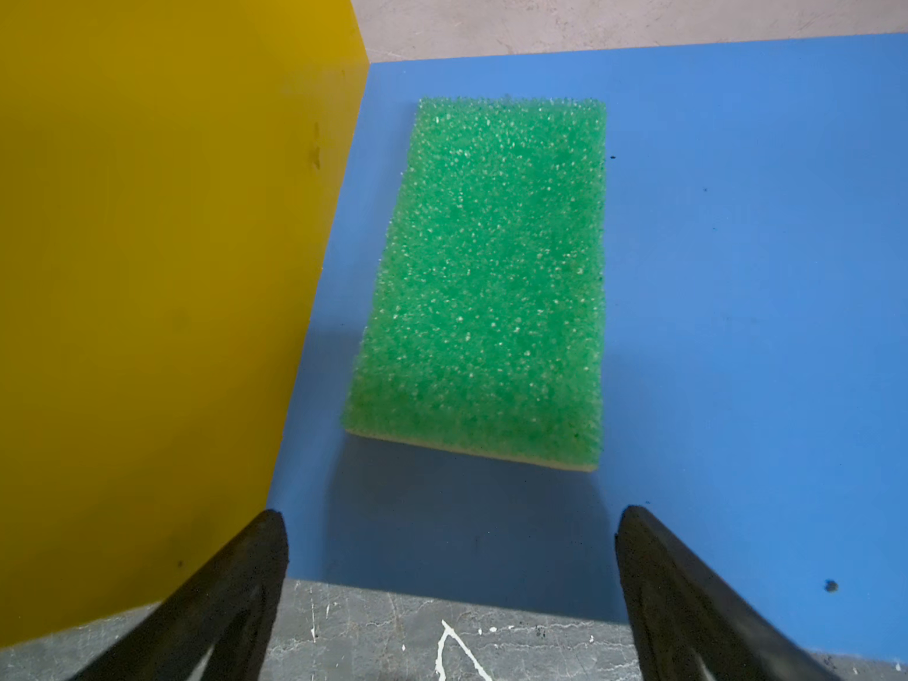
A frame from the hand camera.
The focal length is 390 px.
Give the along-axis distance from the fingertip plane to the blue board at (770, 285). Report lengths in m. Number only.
0.053

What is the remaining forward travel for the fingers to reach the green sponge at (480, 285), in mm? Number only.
43

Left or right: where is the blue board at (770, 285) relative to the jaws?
right

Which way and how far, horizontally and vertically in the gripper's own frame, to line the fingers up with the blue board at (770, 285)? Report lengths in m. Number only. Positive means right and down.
0.103, -0.039

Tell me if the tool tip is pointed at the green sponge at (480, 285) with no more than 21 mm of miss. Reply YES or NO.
NO

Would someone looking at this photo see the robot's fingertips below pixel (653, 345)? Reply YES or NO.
YES

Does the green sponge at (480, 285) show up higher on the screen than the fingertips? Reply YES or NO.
YES

